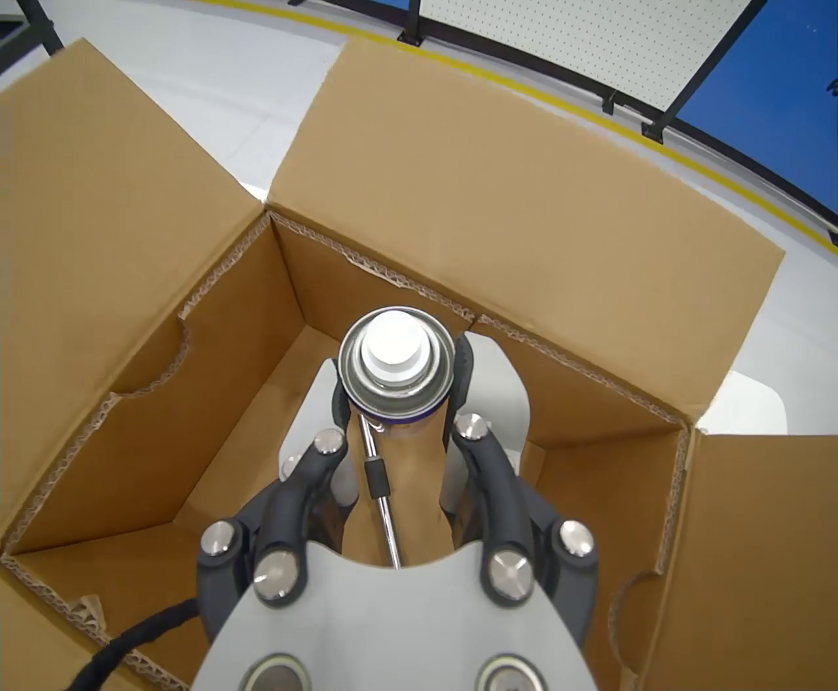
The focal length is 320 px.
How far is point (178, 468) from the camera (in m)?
0.243
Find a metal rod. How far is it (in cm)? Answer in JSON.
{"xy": [368, 435], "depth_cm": 30.0}
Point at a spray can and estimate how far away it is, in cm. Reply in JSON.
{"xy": [397, 353], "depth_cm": 10.4}
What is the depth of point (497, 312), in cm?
19.4
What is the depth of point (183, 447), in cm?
23.6
